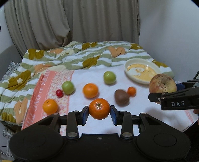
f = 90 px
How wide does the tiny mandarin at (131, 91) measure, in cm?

About 3.6 centimetres across.

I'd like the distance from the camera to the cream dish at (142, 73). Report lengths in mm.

It's 436 millimetres away.

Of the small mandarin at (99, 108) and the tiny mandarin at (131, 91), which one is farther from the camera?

That's the tiny mandarin.

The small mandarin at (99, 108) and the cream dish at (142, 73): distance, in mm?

They're about 383 millimetres apart.

